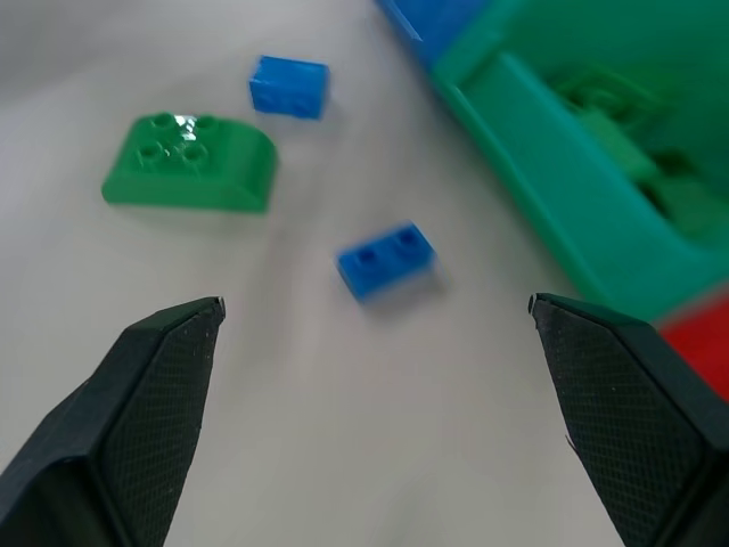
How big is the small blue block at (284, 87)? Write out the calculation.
Physical size ≈ 3.2 cm
Endpoints: (250, 82), (326, 93)
Size in pixels = √((326 - 250)² + (93 - 82)²) = 77 px
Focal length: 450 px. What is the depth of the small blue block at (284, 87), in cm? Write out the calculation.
Depth = focal length × physical size / size in pixels = 450 × 3.2 / 77 = 18.7 cm
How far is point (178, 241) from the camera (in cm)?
16.6
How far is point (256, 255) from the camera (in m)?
0.164
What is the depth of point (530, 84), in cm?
15.2
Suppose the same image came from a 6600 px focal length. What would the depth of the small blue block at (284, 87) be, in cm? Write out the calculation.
Depth = focal length × physical size / size in pixels = 6600 × 3.2 / 77 = 274.3 cm
